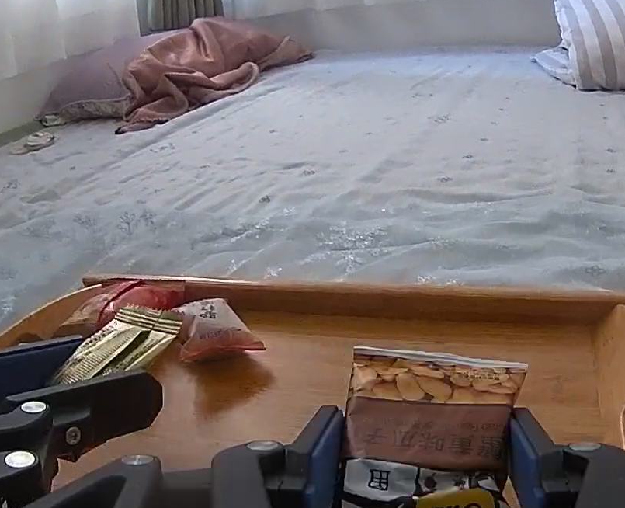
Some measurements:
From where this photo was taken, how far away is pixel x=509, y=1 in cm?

138.2 centimeters.

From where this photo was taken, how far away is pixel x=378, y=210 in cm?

48.3 centimeters.

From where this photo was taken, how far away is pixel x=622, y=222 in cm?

38.8 centimeters.

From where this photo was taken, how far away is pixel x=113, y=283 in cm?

38.2 centimeters.

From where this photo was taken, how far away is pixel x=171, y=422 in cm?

27.2 centimeters.

